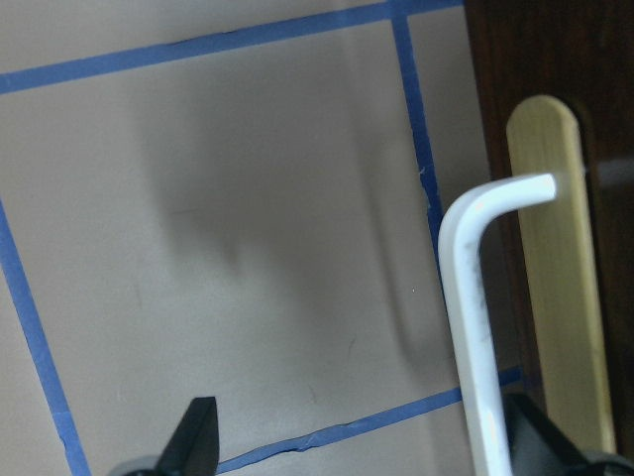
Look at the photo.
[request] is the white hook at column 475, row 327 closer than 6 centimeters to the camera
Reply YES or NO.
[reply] NO
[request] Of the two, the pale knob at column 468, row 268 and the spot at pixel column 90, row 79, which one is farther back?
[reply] the spot at pixel column 90, row 79
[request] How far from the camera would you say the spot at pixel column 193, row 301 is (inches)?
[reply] 10.5 inches
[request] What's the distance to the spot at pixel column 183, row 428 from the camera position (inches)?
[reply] 4.9 inches
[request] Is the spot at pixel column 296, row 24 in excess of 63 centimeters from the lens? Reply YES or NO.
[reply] NO
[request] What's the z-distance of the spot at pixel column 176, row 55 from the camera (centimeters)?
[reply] 25.0 centimeters
